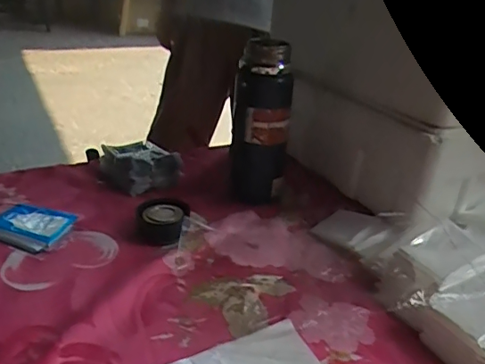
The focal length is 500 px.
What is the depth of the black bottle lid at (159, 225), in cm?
63.7
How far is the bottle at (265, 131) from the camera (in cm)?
67.7
